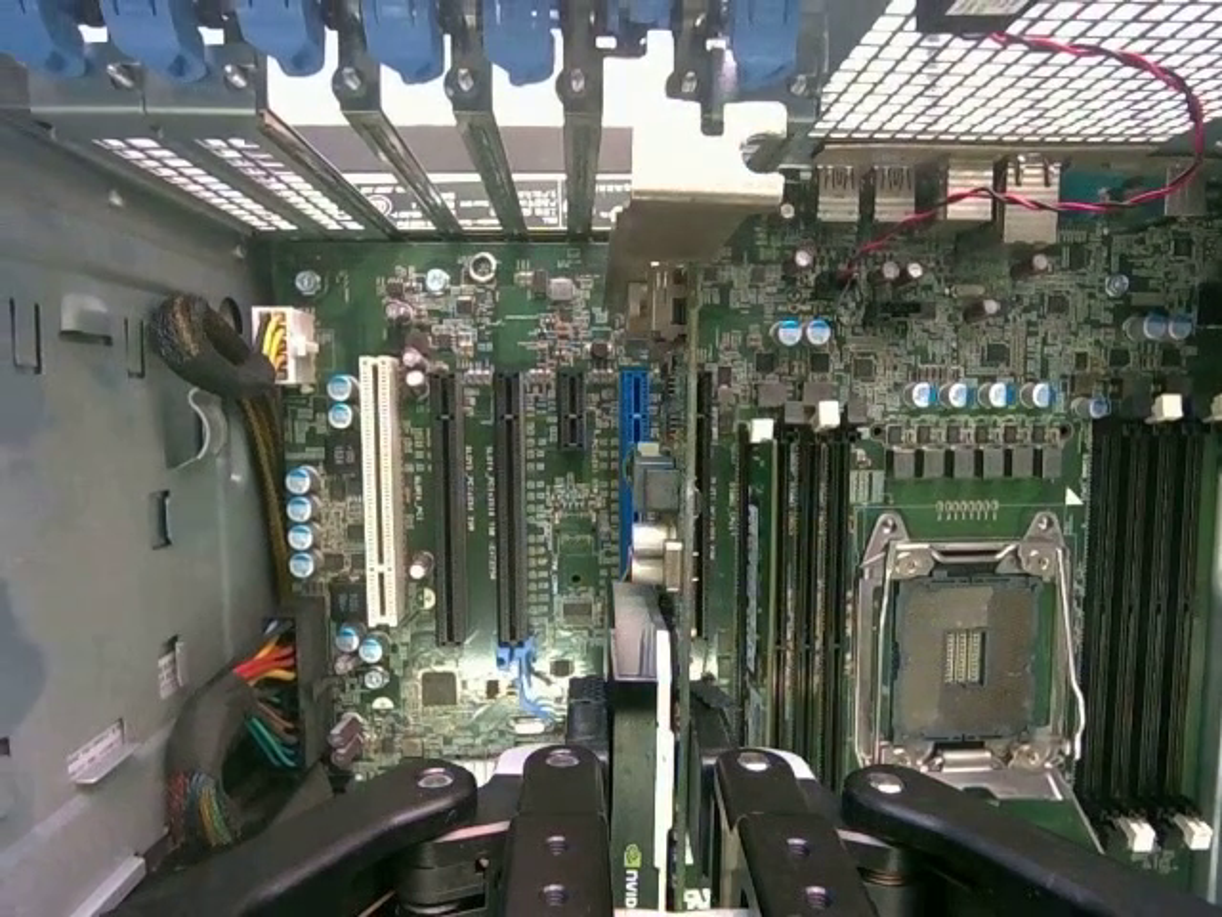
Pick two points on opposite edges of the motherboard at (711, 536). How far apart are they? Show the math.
Real size: about 31.5 cm
Endpoints: (295, 525), (1209, 550)
Size in the image = sqrt((1209 - 295)^2 + (550 - 525)^2) = 914 px
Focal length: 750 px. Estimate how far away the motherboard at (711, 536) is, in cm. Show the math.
Depth = focal length * real size / size in the image = 750 * 31.5 / 914 = 25.8 cm
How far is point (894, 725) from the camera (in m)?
0.262
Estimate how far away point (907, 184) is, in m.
0.232
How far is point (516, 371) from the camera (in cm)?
24.7
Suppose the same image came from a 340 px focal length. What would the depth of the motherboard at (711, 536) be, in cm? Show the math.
Depth = focal length * real size / size in the image = 340 * 31.5 / 914 = 11.7 cm
